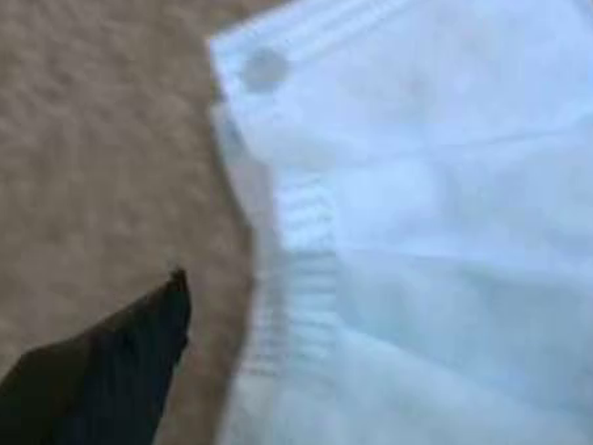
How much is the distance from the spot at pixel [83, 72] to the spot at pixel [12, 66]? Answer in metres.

0.017 metres.

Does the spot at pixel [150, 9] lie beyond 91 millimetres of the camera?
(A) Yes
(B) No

A

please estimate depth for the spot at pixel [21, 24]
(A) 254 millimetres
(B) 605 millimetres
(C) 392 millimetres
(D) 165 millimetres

D

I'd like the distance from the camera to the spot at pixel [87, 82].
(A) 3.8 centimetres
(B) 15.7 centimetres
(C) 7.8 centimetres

B

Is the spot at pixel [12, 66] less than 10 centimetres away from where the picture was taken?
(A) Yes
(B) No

B

